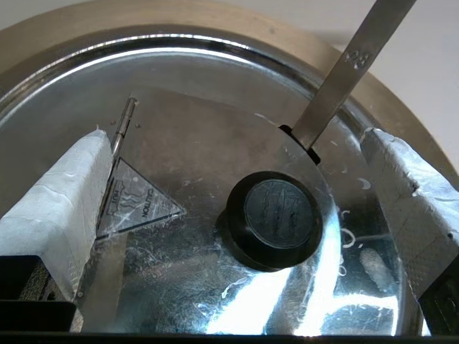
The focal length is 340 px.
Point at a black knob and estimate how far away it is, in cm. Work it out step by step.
Pixel: (269, 224)
Endpoints: (227, 203), (318, 242)
Apparent size = sqrt((318 - 227)^2 + (242 - 203)^2) = 99 px
Physical size: about 4.5 cm
Distance from the camera = focal length * physical size / apparent size = 340 * 4.5 / 99 = 15.5 cm
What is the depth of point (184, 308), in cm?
14.7
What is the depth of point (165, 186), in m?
0.17
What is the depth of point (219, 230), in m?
0.17
